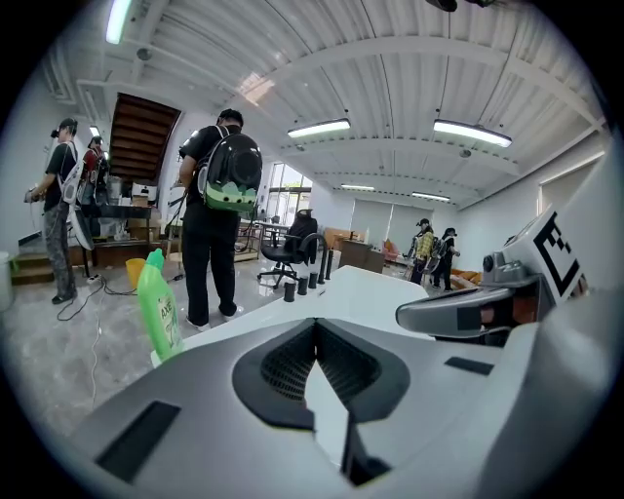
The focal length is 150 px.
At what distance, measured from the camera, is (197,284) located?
846 mm

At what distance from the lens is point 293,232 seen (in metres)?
2.149

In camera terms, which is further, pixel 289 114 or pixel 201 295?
pixel 289 114

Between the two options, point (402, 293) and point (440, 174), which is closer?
point (402, 293)

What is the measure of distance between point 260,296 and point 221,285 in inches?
25.52

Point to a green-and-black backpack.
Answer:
(232, 175)

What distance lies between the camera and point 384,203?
175.67 inches

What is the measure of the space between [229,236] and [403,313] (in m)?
1.090

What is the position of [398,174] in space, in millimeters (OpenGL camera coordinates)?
(2463, 2088, -3623)

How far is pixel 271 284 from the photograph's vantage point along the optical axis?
199.0 cm

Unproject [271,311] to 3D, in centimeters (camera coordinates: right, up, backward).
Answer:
(-14.8, -23.2, -49.6)

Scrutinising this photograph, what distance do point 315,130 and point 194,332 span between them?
9.948ft

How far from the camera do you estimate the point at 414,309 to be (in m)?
0.108

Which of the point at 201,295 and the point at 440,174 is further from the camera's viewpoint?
the point at 440,174

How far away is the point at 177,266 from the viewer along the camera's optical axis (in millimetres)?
1670

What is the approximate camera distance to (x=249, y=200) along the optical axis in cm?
77.4

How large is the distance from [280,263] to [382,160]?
3381 millimetres

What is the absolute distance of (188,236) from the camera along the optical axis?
2.525 feet
